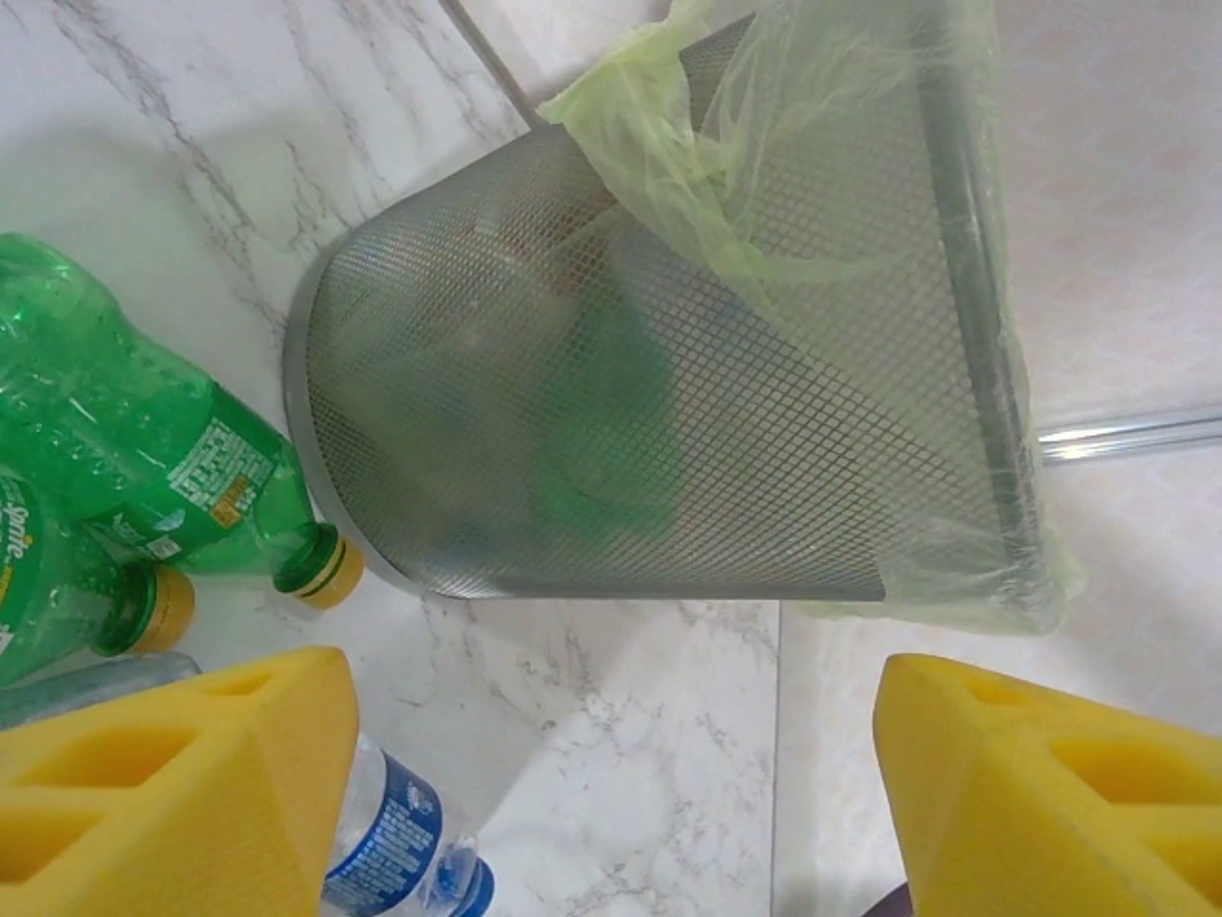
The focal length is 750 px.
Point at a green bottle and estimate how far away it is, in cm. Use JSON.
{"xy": [117, 428], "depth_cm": 21.7}
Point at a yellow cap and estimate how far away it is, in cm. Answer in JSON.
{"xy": [172, 616], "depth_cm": 24.7}
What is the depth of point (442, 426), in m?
0.288
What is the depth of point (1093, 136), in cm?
52.7
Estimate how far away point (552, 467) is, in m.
0.270
